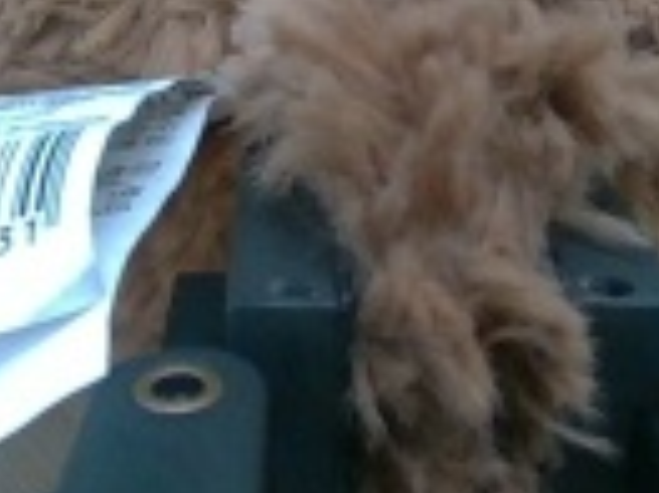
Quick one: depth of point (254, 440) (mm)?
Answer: 69 mm.
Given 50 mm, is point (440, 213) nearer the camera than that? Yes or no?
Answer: No.
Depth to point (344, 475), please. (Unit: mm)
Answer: 84 mm.
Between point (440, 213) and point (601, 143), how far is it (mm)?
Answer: 20 mm.
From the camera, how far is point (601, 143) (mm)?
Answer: 100 mm.
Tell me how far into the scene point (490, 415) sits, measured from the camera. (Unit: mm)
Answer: 84 mm.
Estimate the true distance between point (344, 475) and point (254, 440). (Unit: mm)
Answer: 17 mm.
